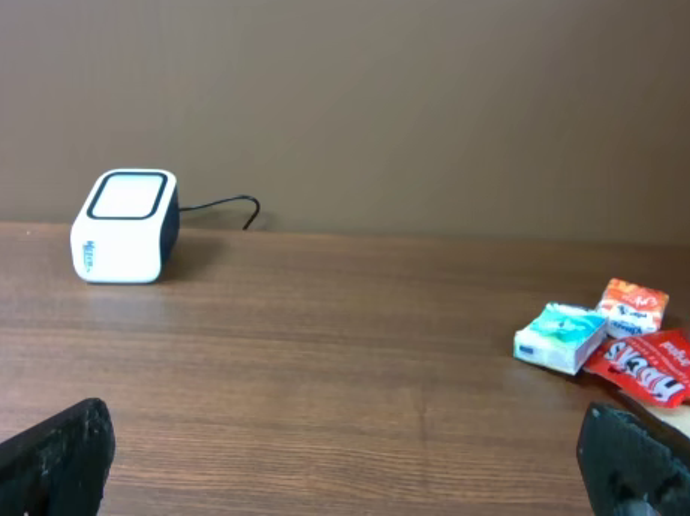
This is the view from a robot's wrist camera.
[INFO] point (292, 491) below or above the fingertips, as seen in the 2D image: Below
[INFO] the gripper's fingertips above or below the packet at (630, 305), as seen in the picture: Below
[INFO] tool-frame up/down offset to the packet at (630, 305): Down 16.8 cm
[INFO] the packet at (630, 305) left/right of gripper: Right
